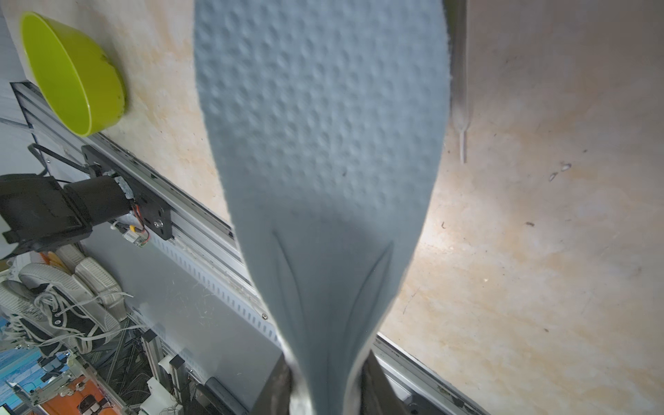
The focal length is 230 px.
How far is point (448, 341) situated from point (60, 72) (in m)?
0.525

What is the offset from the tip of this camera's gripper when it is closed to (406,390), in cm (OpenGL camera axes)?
(8.8, -13.2, -16.9)

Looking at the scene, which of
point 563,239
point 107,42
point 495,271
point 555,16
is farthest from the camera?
point 107,42

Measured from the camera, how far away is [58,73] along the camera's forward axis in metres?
0.284

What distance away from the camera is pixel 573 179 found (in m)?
0.136

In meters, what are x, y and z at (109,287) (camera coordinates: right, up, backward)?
(-0.547, -0.162, -0.580)

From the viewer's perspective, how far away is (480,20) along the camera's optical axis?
5.04 inches

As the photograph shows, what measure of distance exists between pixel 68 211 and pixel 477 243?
1.591 feet

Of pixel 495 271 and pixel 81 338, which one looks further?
pixel 81 338

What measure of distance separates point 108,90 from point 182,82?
0.092 m

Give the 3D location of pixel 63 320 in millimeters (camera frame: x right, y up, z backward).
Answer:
(-604, -218, -529)

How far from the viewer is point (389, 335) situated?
0.256 metres

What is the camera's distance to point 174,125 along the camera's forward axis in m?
0.283

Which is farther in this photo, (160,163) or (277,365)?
(160,163)

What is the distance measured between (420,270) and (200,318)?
44.2 centimetres

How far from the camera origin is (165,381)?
0.721 meters

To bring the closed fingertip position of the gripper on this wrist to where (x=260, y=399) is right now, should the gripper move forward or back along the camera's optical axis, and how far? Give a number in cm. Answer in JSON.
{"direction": "back", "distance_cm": 2.8}

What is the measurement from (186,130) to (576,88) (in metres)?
0.338

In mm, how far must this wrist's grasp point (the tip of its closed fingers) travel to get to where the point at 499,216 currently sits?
145

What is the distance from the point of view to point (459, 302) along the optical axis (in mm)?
201

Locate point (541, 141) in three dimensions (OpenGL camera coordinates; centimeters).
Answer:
(12.4, 4.2, -13.6)

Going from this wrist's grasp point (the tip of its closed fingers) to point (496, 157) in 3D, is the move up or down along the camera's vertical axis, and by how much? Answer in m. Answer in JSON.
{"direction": "up", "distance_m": 0.087}

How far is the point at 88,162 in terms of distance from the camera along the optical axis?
394 millimetres

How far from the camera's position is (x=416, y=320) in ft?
0.756

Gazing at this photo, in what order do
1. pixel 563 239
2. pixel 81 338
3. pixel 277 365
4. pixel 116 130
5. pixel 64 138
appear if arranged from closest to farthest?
pixel 277 365, pixel 563 239, pixel 116 130, pixel 64 138, pixel 81 338

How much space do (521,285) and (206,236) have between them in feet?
1.206

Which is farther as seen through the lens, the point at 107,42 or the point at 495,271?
the point at 107,42
